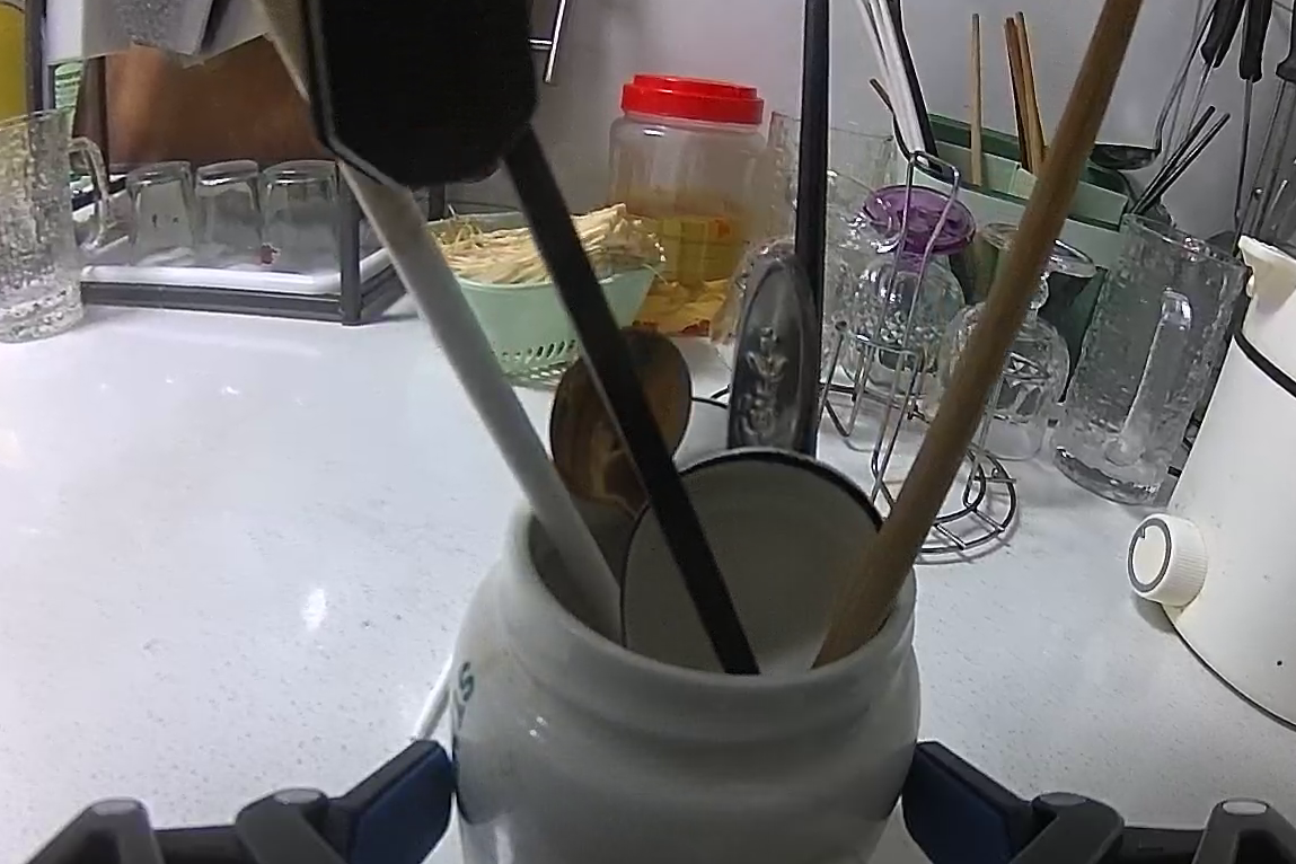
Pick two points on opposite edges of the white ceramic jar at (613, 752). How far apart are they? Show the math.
Physical span ~ 6.8 cm
Edge pixels: (453, 746), (908, 764)
Apparent span = sqrt((908 - 453)**2 + (764 - 746)**2) = 455 px
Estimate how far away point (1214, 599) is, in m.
0.31
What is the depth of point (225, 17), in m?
0.41
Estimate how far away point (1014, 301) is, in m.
0.10
